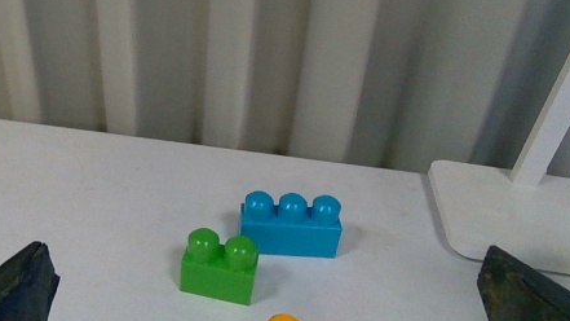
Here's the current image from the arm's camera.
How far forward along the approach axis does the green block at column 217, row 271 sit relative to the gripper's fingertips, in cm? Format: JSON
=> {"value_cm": 25.4}
